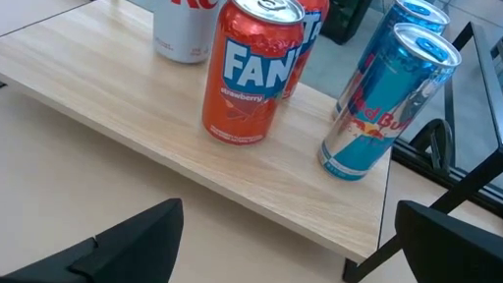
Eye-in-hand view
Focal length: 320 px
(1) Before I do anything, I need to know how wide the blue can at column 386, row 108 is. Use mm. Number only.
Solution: 51
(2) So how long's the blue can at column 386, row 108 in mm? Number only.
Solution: 140
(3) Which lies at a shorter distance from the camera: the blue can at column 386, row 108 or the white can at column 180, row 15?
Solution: blue can
